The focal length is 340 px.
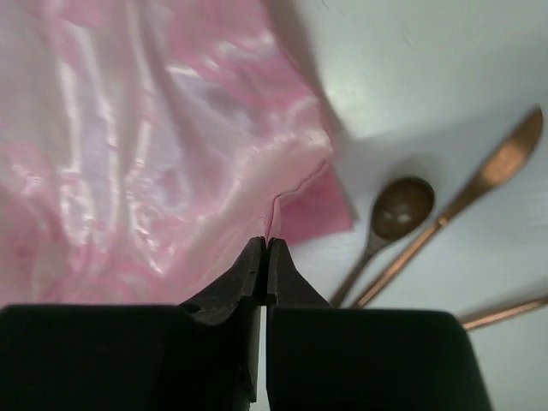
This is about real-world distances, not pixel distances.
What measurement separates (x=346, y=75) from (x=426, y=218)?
9.6 cm

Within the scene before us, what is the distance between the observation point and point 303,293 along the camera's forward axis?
8.6 cm

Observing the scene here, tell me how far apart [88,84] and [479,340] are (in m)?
0.337

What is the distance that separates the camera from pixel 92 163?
0.915 ft

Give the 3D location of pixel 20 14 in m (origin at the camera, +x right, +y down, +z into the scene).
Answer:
(-0.199, -0.144, 0.255)

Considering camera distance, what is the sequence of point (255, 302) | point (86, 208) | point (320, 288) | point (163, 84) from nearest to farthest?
point (255, 302) < point (163, 84) < point (320, 288) < point (86, 208)

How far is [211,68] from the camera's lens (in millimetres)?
213

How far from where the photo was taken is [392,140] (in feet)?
0.645

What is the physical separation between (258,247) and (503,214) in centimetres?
14.6

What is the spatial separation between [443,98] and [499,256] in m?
0.099

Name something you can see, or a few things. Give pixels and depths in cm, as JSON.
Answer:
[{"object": "copper knife", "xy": [488, 171], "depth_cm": 18.1}]

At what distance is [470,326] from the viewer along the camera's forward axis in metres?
0.218

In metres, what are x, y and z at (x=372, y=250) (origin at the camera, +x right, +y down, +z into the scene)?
(0.062, 0.032, 0.230)

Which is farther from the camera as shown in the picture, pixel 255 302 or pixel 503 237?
pixel 503 237

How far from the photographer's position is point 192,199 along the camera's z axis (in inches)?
10.14

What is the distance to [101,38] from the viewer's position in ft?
0.776

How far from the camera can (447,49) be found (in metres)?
0.168

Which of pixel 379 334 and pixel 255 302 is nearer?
pixel 379 334
